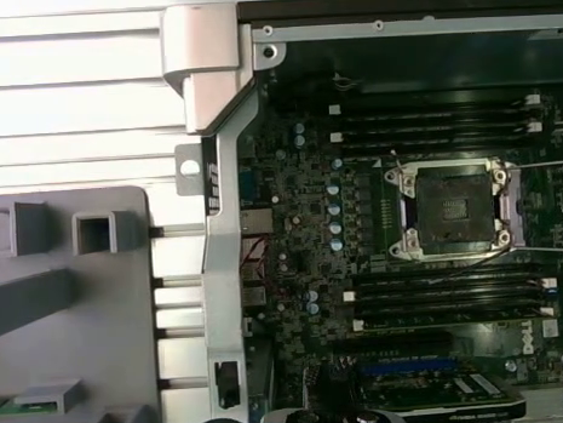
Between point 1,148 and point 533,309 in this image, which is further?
point 1,148

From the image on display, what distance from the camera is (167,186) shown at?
15.08 inches

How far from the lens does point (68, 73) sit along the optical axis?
384mm

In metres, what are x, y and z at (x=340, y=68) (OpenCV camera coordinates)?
(0.036, -0.086, 0.287)

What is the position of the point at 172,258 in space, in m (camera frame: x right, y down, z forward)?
(-0.086, 0.037, 0.383)

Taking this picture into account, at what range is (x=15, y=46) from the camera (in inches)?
15.18

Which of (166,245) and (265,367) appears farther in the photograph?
(166,245)

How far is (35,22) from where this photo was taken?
15.17 inches

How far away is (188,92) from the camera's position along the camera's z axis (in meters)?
0.22

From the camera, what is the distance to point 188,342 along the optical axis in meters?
0.38

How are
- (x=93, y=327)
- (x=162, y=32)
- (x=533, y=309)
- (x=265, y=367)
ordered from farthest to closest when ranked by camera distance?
(x=93, y=327) → (x=533, y=309) → (x=265, y=367) → (x=162, y=32)

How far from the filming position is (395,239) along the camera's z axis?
359 millimetres

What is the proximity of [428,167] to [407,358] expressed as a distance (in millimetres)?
144

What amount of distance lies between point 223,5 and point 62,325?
0.935ft

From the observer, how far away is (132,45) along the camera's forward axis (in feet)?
1.26

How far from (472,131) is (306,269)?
163 mm

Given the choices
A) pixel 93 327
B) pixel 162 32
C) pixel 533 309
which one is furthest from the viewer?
pixel 93 327

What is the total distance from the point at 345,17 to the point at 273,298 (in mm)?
215

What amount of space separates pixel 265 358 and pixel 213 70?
19.2 centimetres

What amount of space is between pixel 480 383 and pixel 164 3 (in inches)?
14.47

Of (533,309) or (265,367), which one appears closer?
(265,367)

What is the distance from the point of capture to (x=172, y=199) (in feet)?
1.26

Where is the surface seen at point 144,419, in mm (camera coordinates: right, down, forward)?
(-103, 157, 369)
